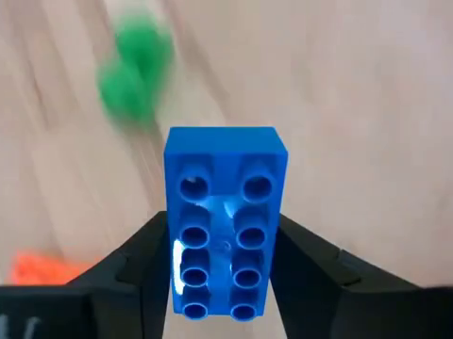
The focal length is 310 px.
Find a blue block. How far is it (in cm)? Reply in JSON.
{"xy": [226, 161], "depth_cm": 7.6}
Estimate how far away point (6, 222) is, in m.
0.207
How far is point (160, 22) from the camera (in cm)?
21.8
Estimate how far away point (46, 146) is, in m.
0.213
